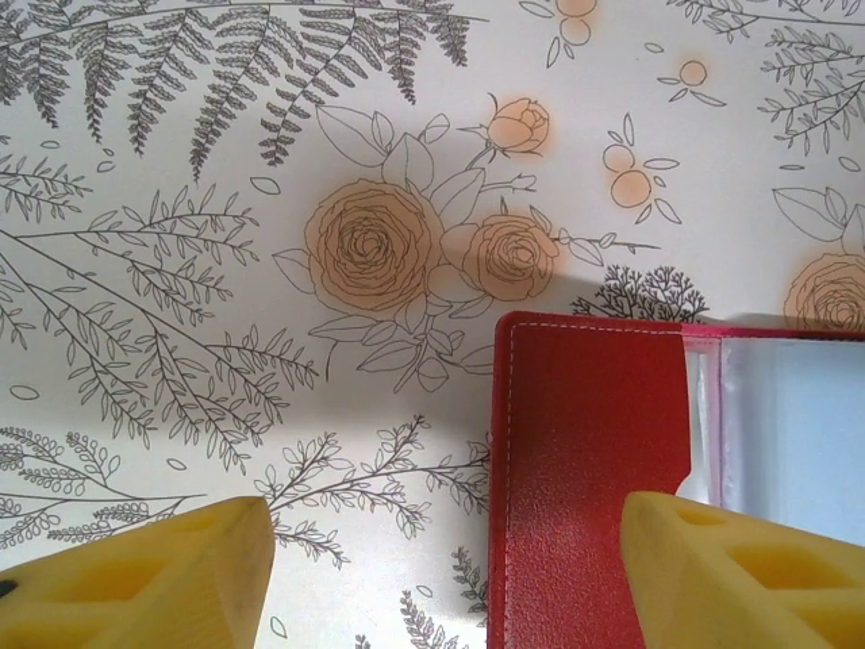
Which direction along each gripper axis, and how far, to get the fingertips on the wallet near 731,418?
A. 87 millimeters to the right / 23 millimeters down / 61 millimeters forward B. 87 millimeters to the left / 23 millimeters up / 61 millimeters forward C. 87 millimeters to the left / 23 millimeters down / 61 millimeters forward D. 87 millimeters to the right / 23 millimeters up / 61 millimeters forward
A
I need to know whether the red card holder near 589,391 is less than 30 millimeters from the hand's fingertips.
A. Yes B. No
B
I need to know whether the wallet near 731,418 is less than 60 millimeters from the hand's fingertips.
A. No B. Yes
A
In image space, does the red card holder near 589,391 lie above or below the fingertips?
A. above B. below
A
